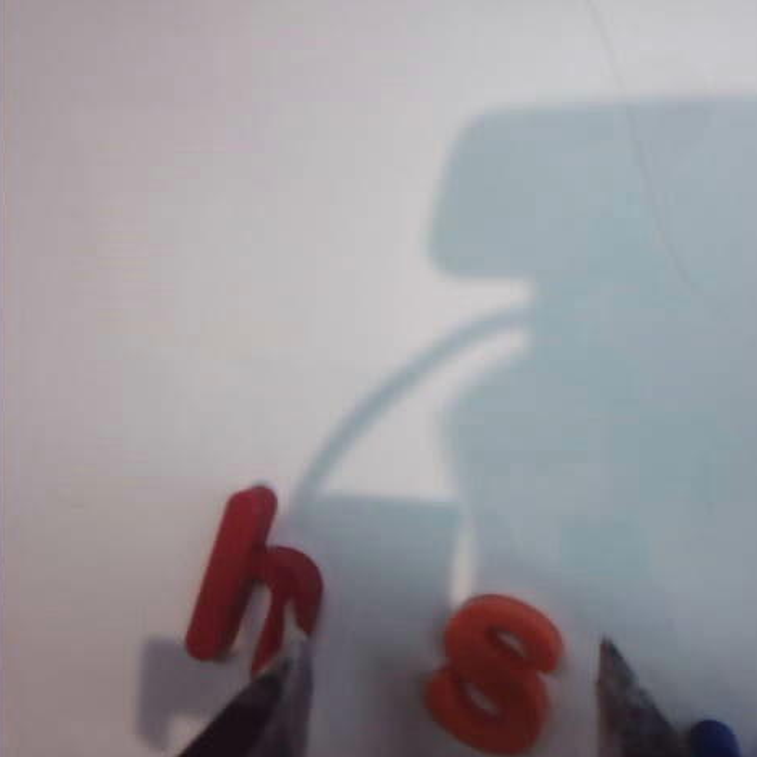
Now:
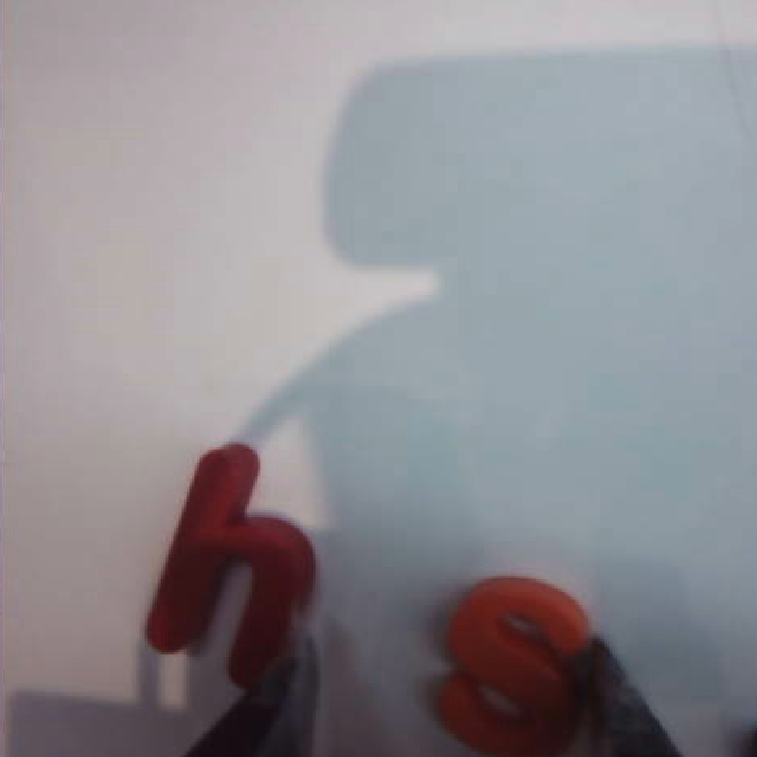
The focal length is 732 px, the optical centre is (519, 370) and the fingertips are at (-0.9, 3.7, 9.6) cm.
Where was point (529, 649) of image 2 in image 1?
[508, 657]
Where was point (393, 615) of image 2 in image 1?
[389, 630]
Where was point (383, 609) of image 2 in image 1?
[381, 624]
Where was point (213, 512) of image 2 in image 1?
[239, 543]
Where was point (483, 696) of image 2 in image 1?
[468, 696]
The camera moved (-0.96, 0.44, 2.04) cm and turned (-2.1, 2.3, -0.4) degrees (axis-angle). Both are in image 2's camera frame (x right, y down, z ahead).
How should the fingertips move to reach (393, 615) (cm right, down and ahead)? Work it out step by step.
Same point in image 1: (389, 630)
Lens distortion: small
With the camera's turn undone = (389, 630) rotated by (2.1, -2.3, 0.4) degrees = (359, 601)
Parallax in x = 359 − 393 = -34 px
Pixels from centre = 359 − 519 = -160 px
Depth = (focal length × move right − pixels from centre × move ahead) ÷ parallax = (732 × (-0.96) − (-160) × 2.04) ÷ (-34) = (-702.72 − (-326.4)) ÷ (-34) = -376.32 ÷ (-34) = 11.1 cm
Right of the camera = (x − centre x) × depth ÷ focal length = (393 − 519) × 11.1 ÷ 732 = -1.9 cm
Down from the camera = (y − centre y) × depth ÷ focal length = (615 − 370) × 11.1 ÷ 732 = 3.7 cm
From the fingertips = (right, down, depth) − fingertips = (-1.9, 3.7, 11.1) − (-0.9, 3.7, 9.6) = (-1.0, 0.0, 1.5) cm
Would closing now pinch that exact spot? maybe
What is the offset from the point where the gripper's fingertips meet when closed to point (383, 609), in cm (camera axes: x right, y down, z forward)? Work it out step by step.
Same point in image 1: (381, 624)
Lens distortion: small
With the camera's turn undone = (381, 624) rotated by (2.1, -2.3, 0.4) degrees = (350, 595)
Parallax in x = 350 − 383 = -33 px
Pixels from centre = 350 − 519 = -169 px
Depth = (focal length × move right − pixels from centre × move ahead) ÷ parallax = (732 × (-0.96) − (-169) × 2.04) ÷ (-33) = (-702.72 − (-344.76)) ÷ (-33) = -357.96 ÷ (-33) = 10.8 cm
Right of the camera = (x − centre x) × depth ÷ focal length = (383 − 519) × 10.8 ÷ 732 = -2.0 cm
Down from the camera = (y − centre y) × depth ÷ focal length = (609 − 370) × 10.8 ÷ 732 = 3.5 cm
From the fingertips = (right, down, depth) − fingertips = (-2.0, 3.5, 10.8) − (-0.9, 3.7, 9.6) = (-1.1, -0.2, 1.2) cm
Would closing now pinch that exact spot? maybe
